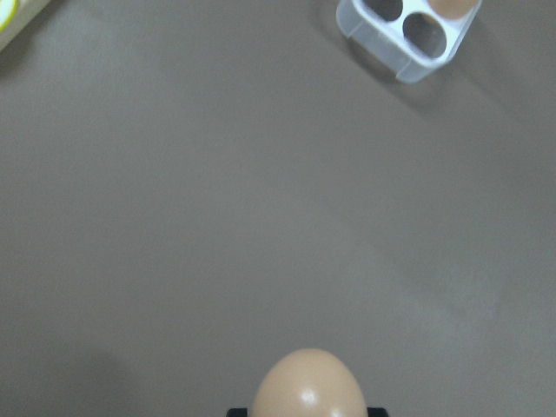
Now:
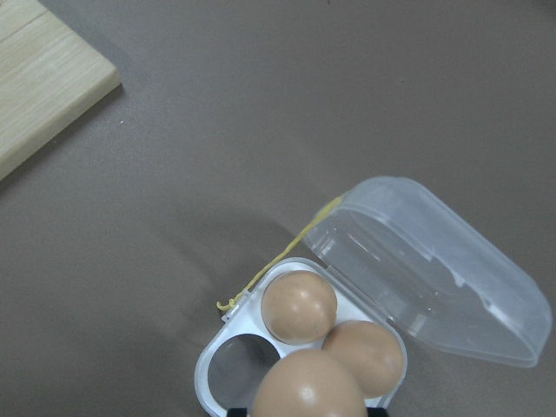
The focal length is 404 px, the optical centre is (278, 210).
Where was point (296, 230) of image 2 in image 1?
out of view
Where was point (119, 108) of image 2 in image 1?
out of view
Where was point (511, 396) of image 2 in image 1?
[539, 58]
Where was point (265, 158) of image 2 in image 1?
out of view
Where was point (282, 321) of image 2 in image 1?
out of view
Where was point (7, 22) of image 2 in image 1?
out of view
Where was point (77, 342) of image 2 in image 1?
out of view
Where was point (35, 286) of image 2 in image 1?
out of view
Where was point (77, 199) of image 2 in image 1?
out of view
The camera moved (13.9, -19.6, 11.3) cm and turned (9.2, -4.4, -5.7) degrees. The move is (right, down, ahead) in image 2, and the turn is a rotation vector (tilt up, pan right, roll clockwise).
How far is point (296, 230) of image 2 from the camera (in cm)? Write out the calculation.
Match in image 1: out of view, so can't triangulate
Depth by eye: about 29.1 cm
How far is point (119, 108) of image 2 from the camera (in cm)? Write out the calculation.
Match in image 1: out of view, so can't triangulate
Depth by eye: about 28.6 cm
